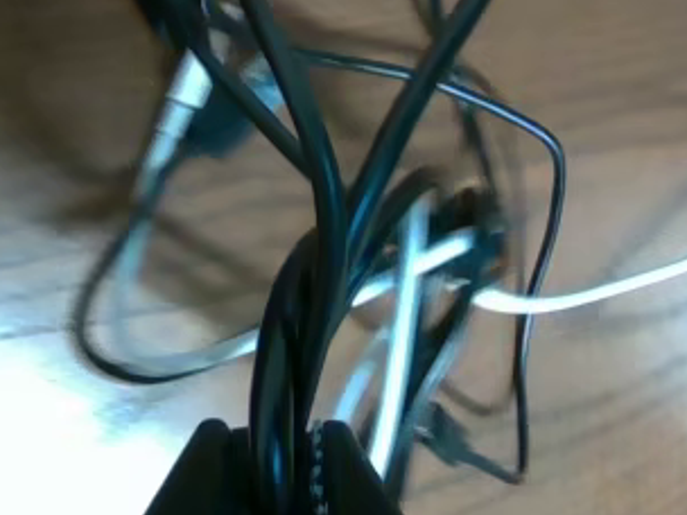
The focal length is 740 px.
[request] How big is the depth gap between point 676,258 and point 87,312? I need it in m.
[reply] 0.112
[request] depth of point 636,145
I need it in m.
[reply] 0.264
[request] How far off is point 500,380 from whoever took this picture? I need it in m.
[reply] 0.248
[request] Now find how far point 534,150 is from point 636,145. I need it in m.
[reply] 0.048
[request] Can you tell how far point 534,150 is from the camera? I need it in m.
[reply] 0.239
